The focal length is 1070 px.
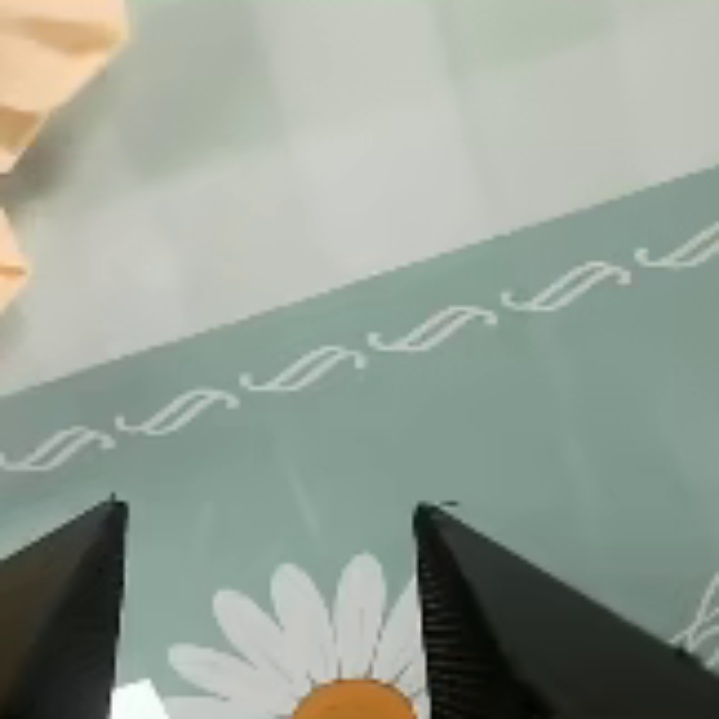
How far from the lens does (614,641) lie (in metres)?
0.08

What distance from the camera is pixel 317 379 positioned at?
0.916 feet

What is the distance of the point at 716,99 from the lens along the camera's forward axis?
0.863 feet

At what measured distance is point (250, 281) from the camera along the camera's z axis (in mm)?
269

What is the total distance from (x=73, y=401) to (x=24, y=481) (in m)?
0.03

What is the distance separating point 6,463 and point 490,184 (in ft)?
0.48

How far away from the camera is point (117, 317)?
269mm

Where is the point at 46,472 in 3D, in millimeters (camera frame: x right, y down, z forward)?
(-84, 31, 282)

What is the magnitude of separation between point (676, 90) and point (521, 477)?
106 mm

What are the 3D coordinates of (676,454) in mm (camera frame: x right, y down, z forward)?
(86, 26, 295)

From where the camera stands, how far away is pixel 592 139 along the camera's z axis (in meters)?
0.26

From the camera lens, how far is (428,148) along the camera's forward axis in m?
0.26

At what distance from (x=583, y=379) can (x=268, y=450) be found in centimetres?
8.5

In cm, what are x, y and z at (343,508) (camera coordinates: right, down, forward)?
(-0.4, 4.1, 29.2)

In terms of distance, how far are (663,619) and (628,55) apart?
0.521ft

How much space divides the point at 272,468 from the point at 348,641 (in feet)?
0.20

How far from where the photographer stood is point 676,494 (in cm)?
29.9

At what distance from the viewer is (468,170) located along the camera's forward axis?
264mm
